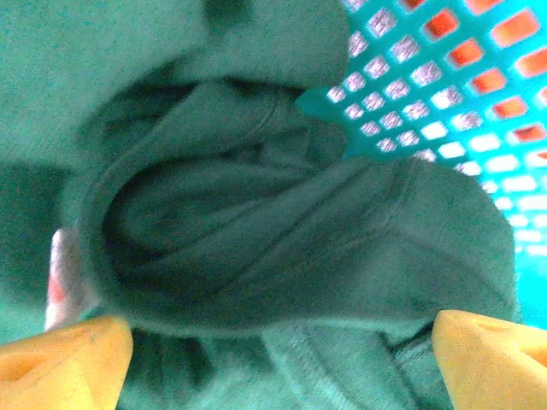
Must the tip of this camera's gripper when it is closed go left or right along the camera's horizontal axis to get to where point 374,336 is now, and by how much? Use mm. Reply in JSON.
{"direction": "right", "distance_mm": 30}

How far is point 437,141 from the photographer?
0.126 m

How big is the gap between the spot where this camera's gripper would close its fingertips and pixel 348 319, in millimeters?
19

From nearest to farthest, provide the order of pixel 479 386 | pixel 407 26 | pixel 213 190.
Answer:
1. pixel 479 386
2. pixel 407 26
3. pixel 213 190

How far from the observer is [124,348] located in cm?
9.0

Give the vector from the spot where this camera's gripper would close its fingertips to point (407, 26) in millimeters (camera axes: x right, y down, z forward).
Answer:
(36, -86, 2)

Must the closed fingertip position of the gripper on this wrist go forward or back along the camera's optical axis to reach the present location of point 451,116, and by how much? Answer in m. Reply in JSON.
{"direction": "forward", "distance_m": 0.018}

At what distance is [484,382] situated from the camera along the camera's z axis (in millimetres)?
72

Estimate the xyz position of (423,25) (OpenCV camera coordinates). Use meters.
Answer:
(0.041, -0.050, 0.092)

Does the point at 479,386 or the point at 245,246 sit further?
the point at 245,246

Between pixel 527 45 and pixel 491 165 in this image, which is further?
pixel 491 165

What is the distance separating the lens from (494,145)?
4.35 inches

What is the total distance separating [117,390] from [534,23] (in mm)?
135

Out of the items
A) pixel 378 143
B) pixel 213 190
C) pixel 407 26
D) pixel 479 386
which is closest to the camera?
pixel 479 386

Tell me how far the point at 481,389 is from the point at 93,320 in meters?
0.094

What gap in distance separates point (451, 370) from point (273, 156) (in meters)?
0.088

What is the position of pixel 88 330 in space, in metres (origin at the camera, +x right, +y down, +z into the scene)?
(-0.045, 0.030, 0.080)

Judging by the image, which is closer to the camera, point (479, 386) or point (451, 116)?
point (479, 386)

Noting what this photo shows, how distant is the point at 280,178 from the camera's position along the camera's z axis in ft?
0.409

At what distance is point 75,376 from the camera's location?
70mm

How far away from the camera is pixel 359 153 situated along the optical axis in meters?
0.166

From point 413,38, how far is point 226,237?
84mm

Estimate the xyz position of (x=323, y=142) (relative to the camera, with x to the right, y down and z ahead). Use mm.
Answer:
(21, -28, 149)

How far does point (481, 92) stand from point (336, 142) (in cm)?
6.4

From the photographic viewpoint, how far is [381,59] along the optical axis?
0.366ft

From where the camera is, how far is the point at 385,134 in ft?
0.467

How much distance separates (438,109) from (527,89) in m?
0.028
